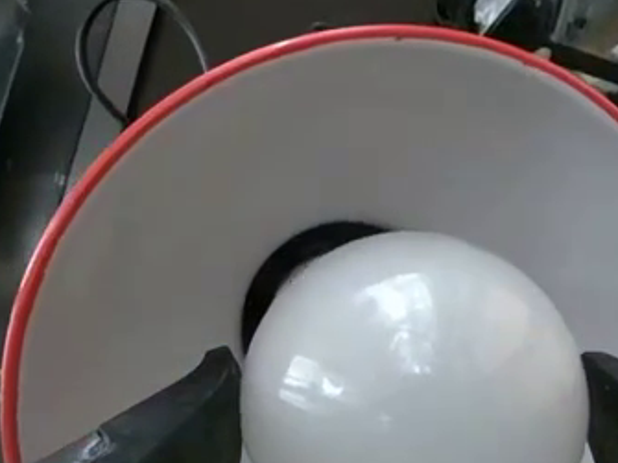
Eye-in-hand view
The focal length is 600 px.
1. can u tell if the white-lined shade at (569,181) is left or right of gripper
right
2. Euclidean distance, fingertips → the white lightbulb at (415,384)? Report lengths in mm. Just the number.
24
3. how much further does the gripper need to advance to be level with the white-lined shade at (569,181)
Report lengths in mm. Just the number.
40
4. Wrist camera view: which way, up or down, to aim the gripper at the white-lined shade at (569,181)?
up
